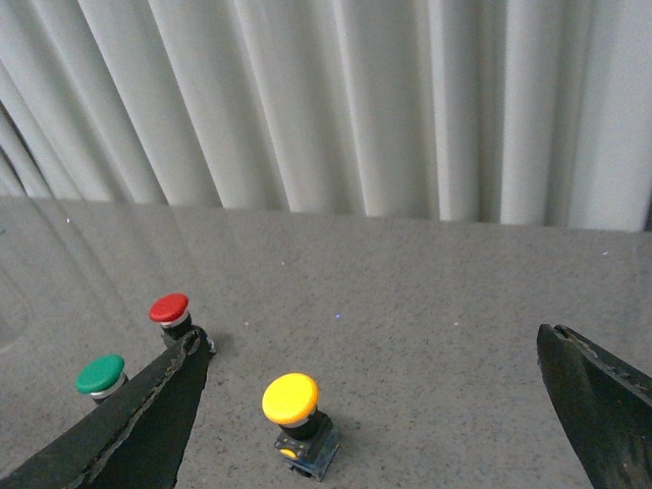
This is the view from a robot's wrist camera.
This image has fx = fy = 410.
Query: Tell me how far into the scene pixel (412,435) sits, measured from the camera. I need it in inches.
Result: 12.4
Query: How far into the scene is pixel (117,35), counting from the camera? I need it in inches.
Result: 25.0
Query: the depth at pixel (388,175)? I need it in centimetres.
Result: 59.4
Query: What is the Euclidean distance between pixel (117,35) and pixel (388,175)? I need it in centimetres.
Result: 48.1
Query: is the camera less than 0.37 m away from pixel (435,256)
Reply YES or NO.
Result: NO
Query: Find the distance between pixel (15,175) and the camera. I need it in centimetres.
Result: 102.3
